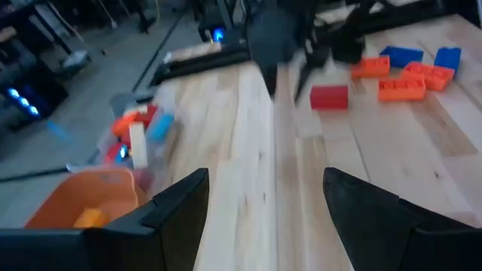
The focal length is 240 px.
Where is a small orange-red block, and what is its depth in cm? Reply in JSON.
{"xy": [372, 67], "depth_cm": 44.1}
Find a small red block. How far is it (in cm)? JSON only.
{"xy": [328, 96], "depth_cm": 41.1}
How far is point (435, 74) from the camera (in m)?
0.380
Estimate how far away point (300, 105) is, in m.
0.454
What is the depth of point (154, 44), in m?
3.626
